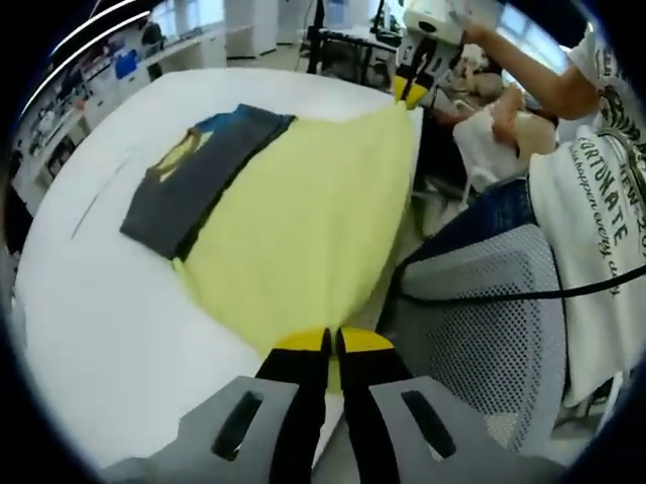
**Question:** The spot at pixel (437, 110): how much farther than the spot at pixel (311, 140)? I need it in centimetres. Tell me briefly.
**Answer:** 84.5 cm farther.

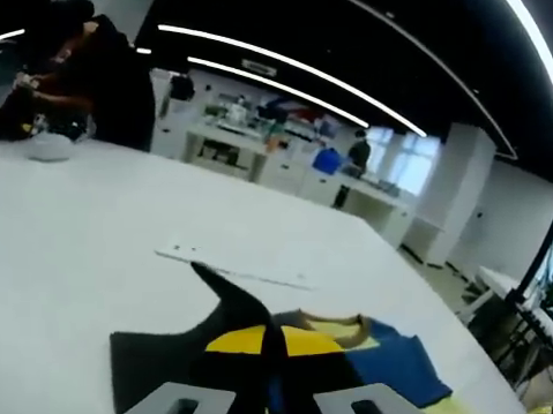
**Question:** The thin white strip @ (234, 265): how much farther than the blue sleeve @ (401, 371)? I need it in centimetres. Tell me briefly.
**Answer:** 13.8 cm farther.

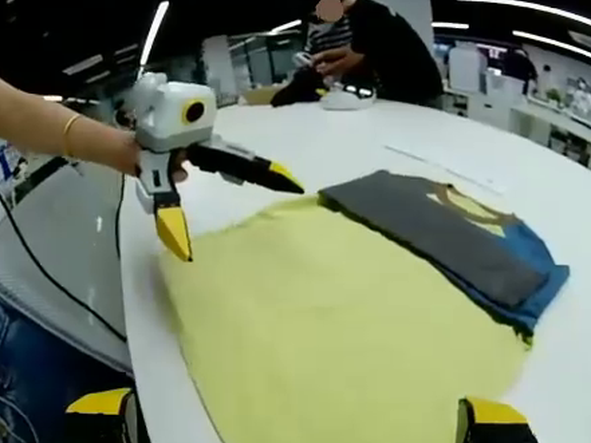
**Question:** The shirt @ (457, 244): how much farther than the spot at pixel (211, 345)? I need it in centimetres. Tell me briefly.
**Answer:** 7.1 cm farther.

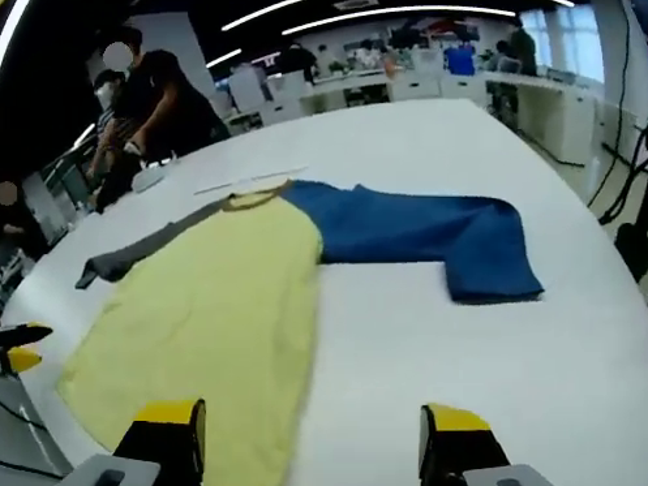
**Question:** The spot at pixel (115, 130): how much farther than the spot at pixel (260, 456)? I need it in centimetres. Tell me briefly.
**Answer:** 100.1 cm farther.

